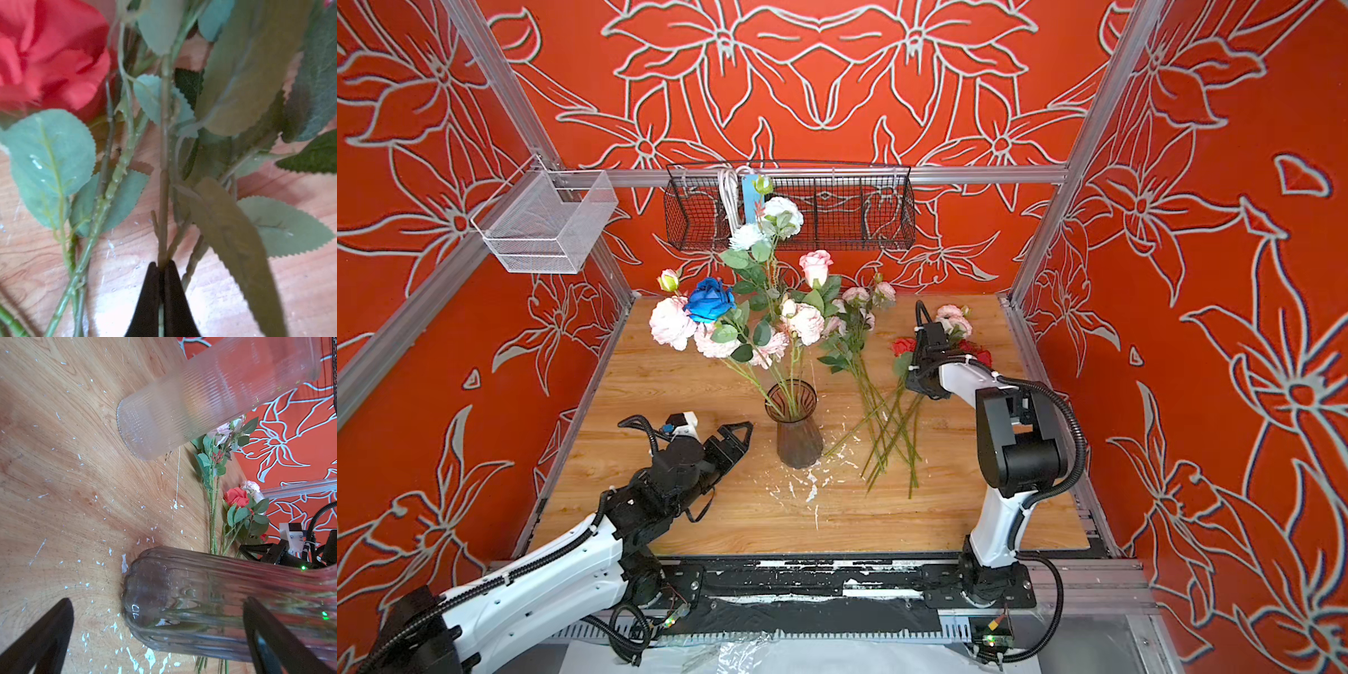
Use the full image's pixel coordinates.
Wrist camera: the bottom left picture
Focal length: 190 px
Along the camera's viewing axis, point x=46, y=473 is 15.9 cm out.
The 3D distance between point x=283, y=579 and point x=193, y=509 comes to 23.4 cm.
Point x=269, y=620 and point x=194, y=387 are 19.3 cm apart.
